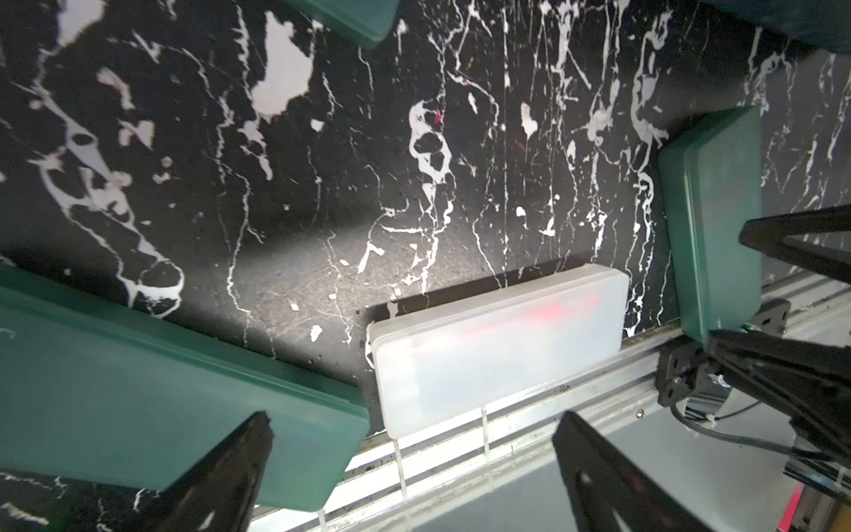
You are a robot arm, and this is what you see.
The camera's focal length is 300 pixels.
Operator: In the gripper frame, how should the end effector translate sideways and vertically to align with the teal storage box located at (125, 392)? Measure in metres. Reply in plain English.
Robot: The in-plane displacement from the gripper axis to the teal storage box located at (125, 392) amounts to 0.130m to the left and 0.021m down.
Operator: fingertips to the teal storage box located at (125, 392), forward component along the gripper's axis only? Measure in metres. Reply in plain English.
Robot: The teal storage box located at (125, 392) is 0.031m ahead.
